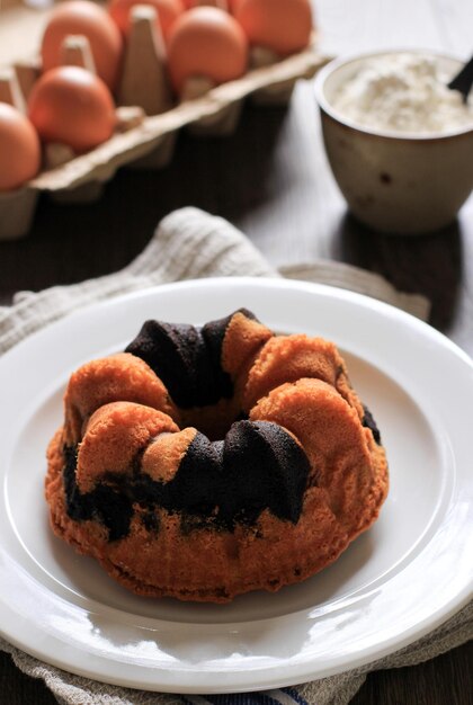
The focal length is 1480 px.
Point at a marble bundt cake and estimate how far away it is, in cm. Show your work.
Pixel: (215, 461)
Opposite edges: (46, 478), (381, 447)
Size in pixels = sqrt((381 - 46)**2 + (478 - 447)**2) = 336 px
Real size ~ 12.8 cm
Depth = focal length * real size / size in pixels = 1480 * 12.8 / 336 = 56.4 cm
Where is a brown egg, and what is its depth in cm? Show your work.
Pixel: (206, 47)
Opposite edges: (168, 57), (246, 37)
Size in pixels = sqrt((246 - 168)**2 + (57 - 37)**2) = 81 px
Real size ~ 4.6 cm
Depth = focal length * real size / size in pixels = 1480 * 4.6 / 81 = 84.0 cm
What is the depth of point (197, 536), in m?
0.557
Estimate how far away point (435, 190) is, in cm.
76.6
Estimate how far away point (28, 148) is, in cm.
76.1
